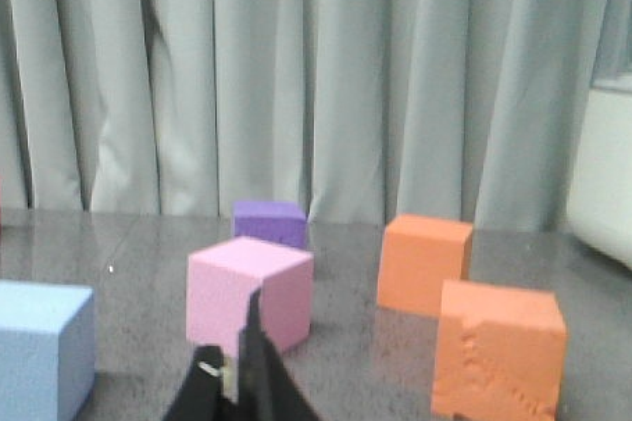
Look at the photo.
Input: What's the horizontal offset of the purple cube at <278, 223> from the tool tip in this view? Answer in mm. Roughly is fine. Leave out the unit. Positive means right.
Output: 39
Input: How far ahead of your fingertips is the purple cube at <278, 223>, counting only the way the gripper faces? Answer in mm. Roughly is fine. Leave out the unit.
Output: 425
